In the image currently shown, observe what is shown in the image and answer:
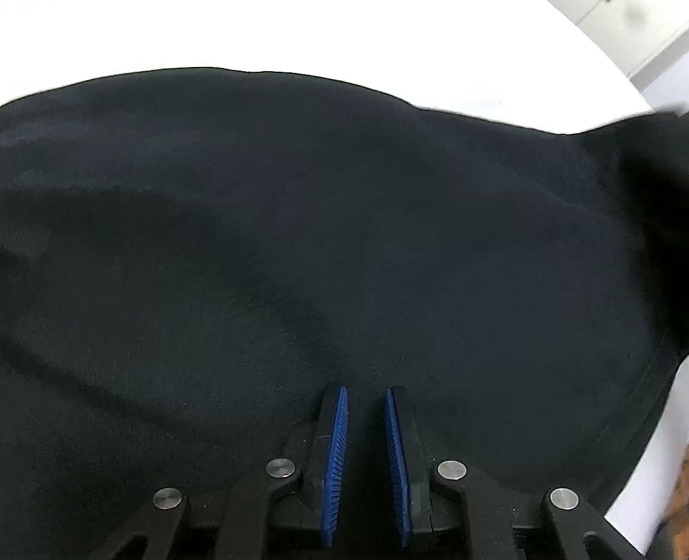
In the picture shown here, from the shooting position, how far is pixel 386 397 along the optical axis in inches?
4.17

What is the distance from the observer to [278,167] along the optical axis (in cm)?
13.3

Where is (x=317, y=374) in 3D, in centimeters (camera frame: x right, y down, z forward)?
(-0.9, 2.9, 11.0)

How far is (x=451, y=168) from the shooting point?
0.491ft

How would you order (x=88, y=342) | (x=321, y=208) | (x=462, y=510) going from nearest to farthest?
(x=462, y=510) → (x=88, y=342) → (x=321, y=208)

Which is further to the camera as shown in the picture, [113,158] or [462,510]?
[113,158]

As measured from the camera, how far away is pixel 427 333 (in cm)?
12.2

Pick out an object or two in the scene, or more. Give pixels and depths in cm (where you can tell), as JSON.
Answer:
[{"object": "pants", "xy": [268, 254], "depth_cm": 12.0}, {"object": "white table", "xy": [196, 9]}]

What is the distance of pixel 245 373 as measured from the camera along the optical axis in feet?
0.347

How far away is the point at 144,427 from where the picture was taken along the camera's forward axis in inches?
3.62

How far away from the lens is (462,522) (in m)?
0.056

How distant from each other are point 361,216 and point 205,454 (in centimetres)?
9.7

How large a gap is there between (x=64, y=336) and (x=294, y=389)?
0.262ft

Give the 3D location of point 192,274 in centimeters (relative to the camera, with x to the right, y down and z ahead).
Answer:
(-5.0, -0.2, 11.3)

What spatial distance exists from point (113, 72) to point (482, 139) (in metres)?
0.195

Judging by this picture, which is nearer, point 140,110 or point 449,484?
point 449,484

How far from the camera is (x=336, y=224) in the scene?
0.131 m

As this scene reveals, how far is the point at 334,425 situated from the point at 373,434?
21 mm
